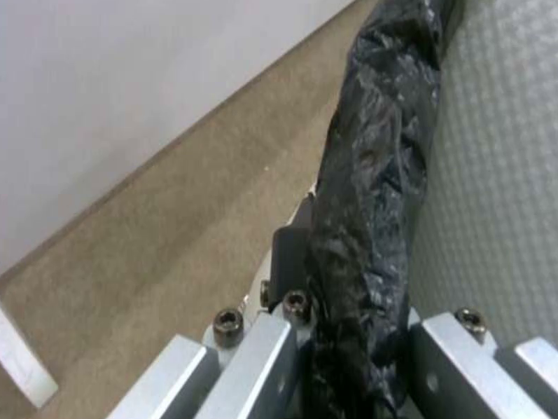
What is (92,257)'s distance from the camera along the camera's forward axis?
1.608 feet

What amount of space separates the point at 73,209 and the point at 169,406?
19.41 inches

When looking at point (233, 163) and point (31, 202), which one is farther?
point (233, 163)

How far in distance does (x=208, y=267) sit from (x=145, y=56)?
23.2cm

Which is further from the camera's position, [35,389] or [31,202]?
[31,202]

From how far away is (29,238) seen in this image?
449 mm

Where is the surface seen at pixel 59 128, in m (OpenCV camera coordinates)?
(-0.255, -0.070, 0.408)

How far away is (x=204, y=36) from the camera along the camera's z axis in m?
0.53

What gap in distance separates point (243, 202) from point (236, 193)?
1.7 cm

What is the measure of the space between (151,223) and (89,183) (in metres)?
0.09

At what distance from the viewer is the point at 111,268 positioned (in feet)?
1.60

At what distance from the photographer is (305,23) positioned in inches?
29.85

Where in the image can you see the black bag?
(377, 144)

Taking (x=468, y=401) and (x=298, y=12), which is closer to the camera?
(x=468, y=401)

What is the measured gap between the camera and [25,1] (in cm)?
32.4

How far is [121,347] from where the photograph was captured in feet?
1.44

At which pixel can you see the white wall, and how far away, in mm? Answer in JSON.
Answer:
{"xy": [118, 61], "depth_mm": 431}

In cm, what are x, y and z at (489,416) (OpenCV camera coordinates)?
(4.0, 3.0, 6.3)

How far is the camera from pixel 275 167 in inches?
24.55
